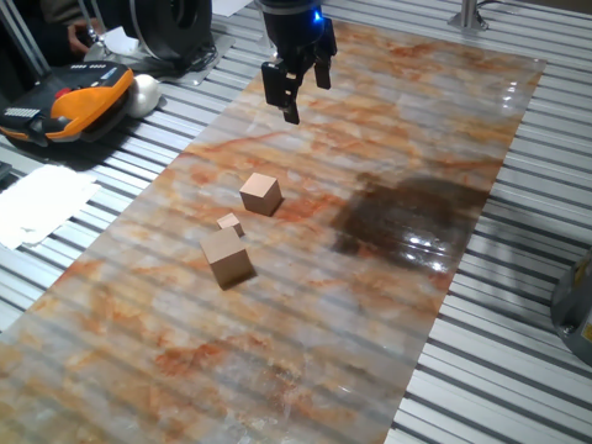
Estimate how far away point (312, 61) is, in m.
0.789
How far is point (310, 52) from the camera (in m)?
0.775
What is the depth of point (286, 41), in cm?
72.1
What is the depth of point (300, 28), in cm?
71.0
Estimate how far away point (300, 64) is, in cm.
75.6
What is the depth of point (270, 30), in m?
0.723
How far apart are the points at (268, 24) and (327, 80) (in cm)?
14.8
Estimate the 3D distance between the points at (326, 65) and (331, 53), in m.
0.019
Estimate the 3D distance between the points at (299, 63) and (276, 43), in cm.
4.0
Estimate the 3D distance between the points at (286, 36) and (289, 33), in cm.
0.5
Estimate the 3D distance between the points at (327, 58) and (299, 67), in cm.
7.7
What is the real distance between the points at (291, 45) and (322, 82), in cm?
13.3
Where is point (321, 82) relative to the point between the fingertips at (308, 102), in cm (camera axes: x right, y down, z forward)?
1.6, -3.6, 1.9
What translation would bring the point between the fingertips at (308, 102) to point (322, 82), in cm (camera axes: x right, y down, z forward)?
1.8, -3.5, 1.8
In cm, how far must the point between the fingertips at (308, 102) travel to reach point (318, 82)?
4.4
